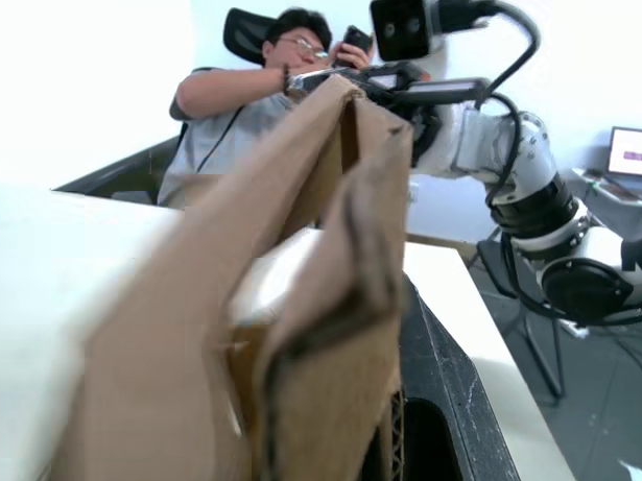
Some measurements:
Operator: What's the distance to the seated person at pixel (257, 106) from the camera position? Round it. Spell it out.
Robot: Ninety-six centimetres.
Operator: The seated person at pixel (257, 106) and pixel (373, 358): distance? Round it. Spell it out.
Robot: Ninety-seven centimetres.
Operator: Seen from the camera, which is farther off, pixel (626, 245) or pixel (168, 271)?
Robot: Pixel (626, 245).
